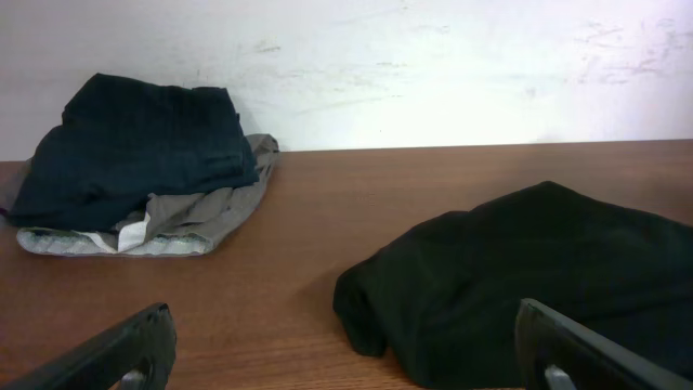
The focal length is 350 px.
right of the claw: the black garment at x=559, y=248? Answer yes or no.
yes
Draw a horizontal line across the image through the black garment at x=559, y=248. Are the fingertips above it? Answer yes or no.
no
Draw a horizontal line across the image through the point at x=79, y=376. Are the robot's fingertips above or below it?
above
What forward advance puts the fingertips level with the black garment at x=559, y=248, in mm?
approx. 220 millimeters
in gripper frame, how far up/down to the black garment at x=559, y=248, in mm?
down by 129 millimeters
